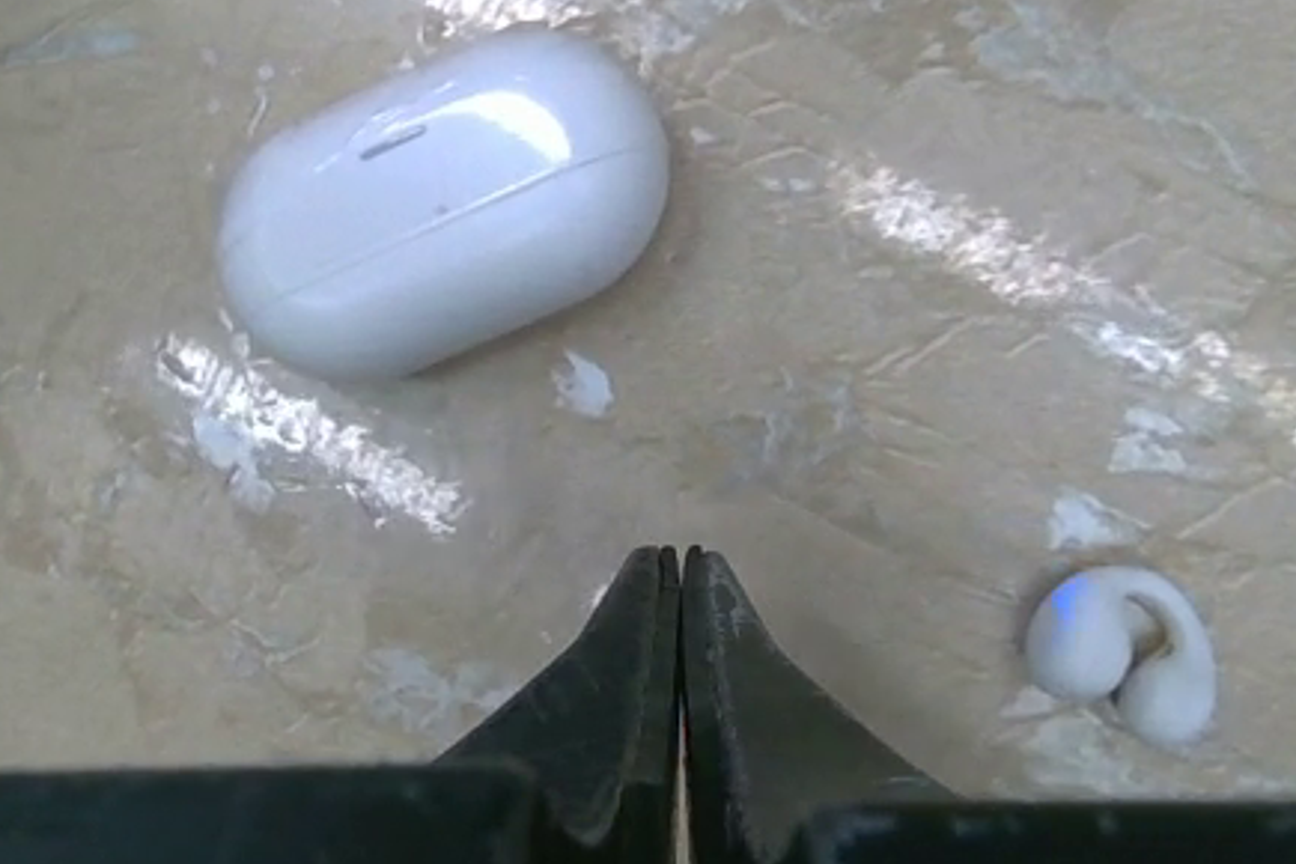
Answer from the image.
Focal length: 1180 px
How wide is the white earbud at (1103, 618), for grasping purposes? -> Looks like 2.6 cm.
